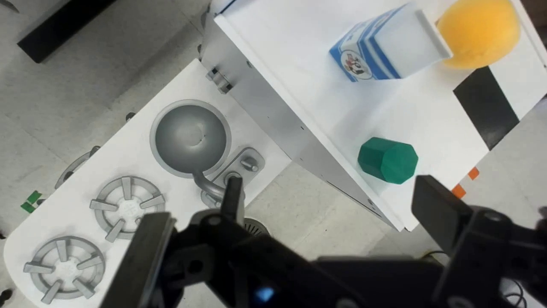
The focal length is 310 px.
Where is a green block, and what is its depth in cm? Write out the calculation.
Pixel: (388, 157)
Endpoints: (359, 153), (415, 167)
Span in pixels = √((415 − 359)² + (167 − 153)²) = 58 px
Real span ≈ 5.3 cm
Distance from the camera = focal length × real span ÷ span in pixels = 310 × 5.3 ÷ 58 = 28.3 cm
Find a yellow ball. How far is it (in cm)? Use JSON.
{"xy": [479, 26], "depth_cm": 26.6}
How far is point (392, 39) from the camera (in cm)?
21.4
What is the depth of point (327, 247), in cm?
130.5
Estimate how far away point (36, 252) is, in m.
0.615
